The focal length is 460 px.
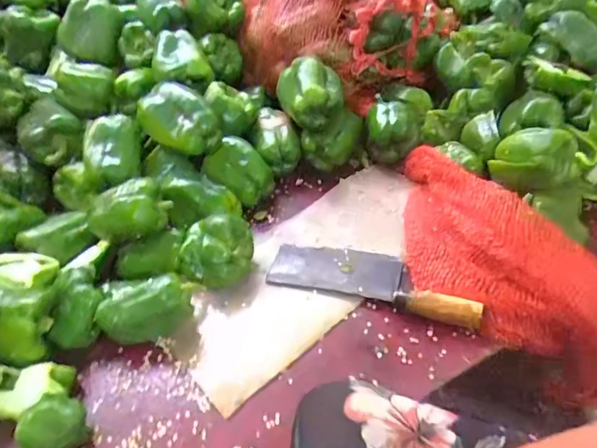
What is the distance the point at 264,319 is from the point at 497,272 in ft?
0.93

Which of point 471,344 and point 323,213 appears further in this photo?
point 323,213

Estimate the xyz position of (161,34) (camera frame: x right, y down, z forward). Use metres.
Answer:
(-0.220, -0.305, 0.749)

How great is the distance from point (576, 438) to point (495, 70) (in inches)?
23.99

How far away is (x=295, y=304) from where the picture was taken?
0.58m

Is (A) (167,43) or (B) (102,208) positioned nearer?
(B) (102,208)

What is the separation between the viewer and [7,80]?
2.279 ft

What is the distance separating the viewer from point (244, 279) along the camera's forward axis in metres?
0.59

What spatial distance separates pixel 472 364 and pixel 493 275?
0.10m

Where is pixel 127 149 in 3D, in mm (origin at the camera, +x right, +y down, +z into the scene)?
(-247, -108, 671)

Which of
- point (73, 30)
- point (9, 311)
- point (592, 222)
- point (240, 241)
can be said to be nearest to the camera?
point (9, 311)

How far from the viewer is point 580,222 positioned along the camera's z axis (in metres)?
0.67

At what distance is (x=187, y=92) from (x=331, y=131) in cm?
22.1

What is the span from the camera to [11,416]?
0.46 metres

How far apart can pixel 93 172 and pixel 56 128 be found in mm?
97

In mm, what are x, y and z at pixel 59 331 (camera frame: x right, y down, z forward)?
(-268, 121, 520)

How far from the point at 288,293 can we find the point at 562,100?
0.50m

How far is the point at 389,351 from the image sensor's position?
520 mm

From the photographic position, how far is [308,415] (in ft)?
1.15

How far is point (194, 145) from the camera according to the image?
646 millimetres

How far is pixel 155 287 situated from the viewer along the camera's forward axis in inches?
20.11

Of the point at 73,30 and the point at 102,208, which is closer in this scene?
the point at 102,208

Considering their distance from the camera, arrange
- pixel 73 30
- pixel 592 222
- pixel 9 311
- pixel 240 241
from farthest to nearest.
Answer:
1. pixel 73 30
2. pixel 592 222
3. pixel 240 241
4. pixel 9 311
